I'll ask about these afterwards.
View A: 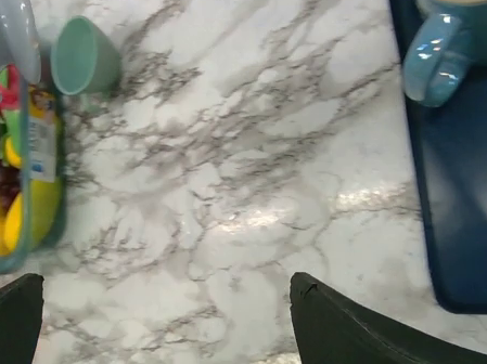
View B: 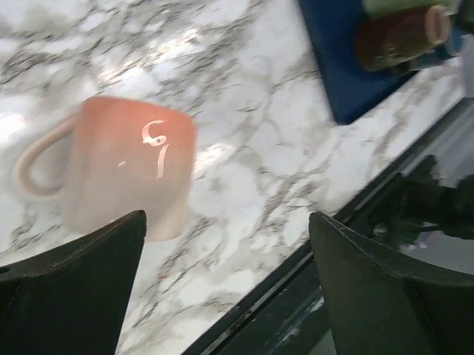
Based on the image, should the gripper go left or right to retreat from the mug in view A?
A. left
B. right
A.
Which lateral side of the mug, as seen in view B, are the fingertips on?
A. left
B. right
B.
